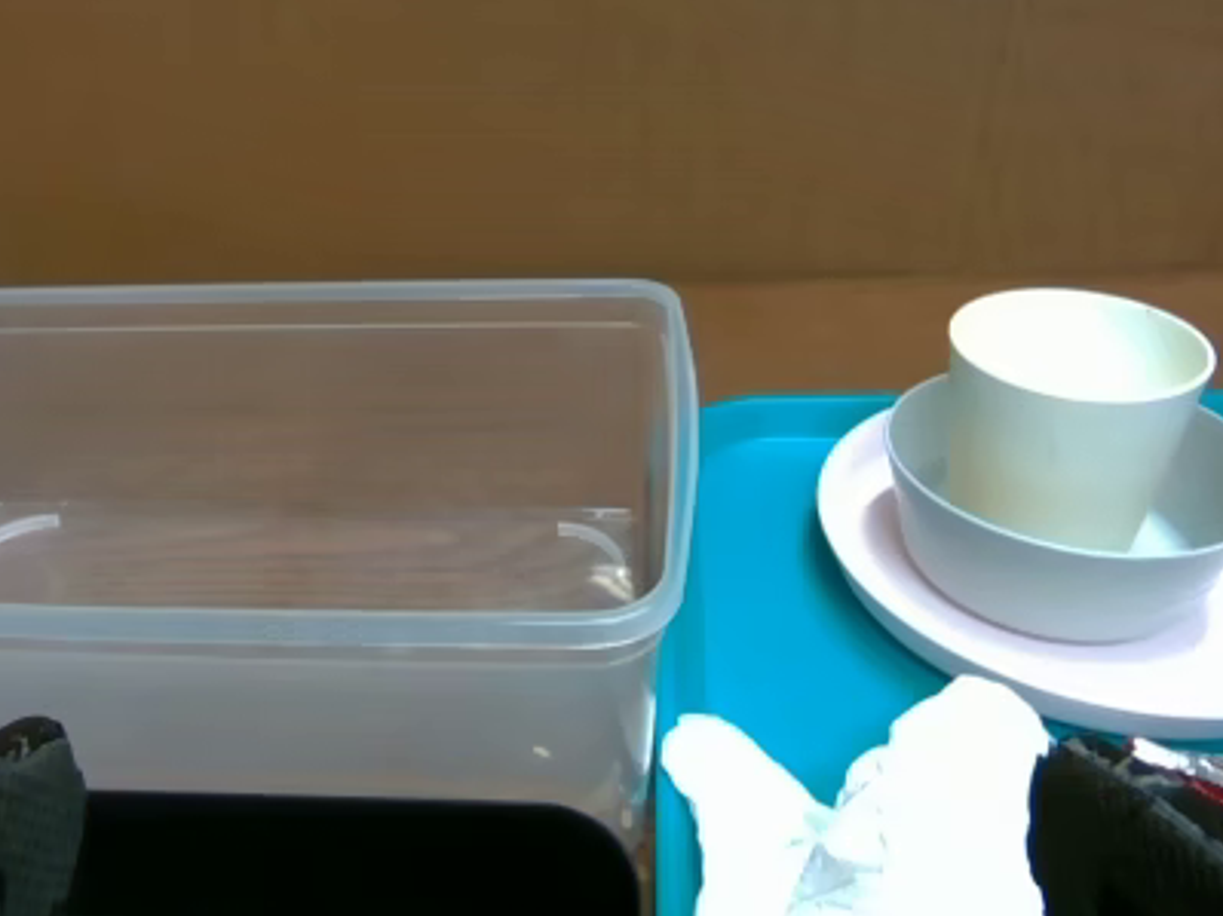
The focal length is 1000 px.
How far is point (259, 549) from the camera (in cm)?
40.4
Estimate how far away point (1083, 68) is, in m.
0.535
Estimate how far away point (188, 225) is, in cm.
64.9
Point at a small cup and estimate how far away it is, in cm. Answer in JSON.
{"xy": [1037, 461], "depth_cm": 30.0}
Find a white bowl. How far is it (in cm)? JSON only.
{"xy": [1052, 589], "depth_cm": 30.1}
